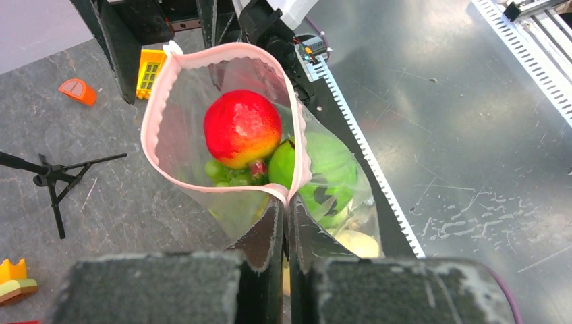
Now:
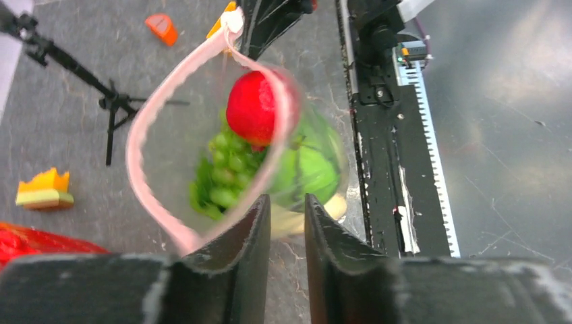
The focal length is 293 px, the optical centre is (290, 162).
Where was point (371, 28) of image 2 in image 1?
[264, 42]
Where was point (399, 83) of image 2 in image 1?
[310, 79]
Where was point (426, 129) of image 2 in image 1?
[344, 113]
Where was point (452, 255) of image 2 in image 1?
[396, 214]
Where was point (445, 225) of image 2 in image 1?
[383, 190]
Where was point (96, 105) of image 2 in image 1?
[32, 184]
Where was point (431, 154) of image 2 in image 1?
[354, 133]
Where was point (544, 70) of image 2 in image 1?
[424, 35]
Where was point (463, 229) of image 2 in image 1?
[399, 188]
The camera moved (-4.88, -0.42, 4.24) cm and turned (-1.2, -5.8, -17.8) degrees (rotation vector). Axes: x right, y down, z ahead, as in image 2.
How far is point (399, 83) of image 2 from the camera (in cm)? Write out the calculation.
In image 1: (310, 79)
Lens distortion: small
Without the rotation = (310, 79) rotated by (1.2, 5.8, 17.8) degrees = (366, 86)
Disparity in x = 366 − 399 = -33 px
Pixels from centre = 366 − 290 = 76 px
Depth = (focal length × move right − pixels from centre × move ahead) ÷ disparity = (293 × (-4.88) − 76 × 4.24) ÷ (-33) = (-1429.84 − 322.24) ÷ (-33) = -1752.08 ÷ (-33) = 53.1 cm
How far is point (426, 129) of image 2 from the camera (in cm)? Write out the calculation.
In image 1: (344, 113)
Lens distortion: small
Without the rotation = (344, 113) rotated by (1.2, 5.8, 17.8) degrees = (389, 129)
Disparity in x = 389 − 426 = -37 px
Pixels from centre = 389 − 290 = 99 px
Depth = (focal length × move right − pixels from centre × move ahead) ÷ disparity = (293 × (-4.88) − 99 × 4.24) ÷ (-37) = (-1429.84 − 419.76) ÷ (-37) = -1849.6 ÷ (-37) = 50.0 cm
